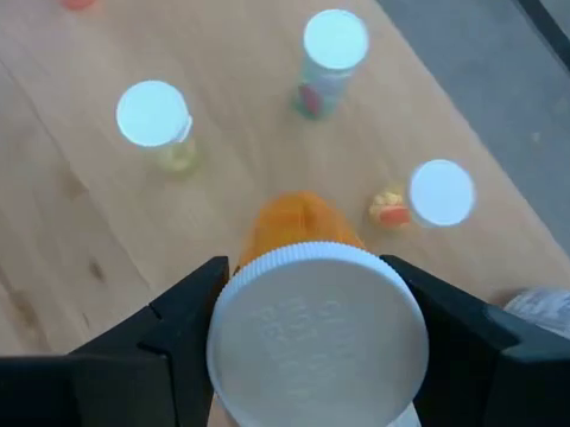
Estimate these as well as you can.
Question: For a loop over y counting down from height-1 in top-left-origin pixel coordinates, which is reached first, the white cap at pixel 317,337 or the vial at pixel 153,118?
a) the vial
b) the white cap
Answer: b

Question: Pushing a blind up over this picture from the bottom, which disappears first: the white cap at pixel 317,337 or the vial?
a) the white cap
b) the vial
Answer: a

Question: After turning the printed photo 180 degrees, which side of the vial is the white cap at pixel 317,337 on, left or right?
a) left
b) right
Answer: a

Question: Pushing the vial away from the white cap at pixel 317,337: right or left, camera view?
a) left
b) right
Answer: a

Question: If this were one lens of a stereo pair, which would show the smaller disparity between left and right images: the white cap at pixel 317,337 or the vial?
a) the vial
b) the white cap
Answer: a

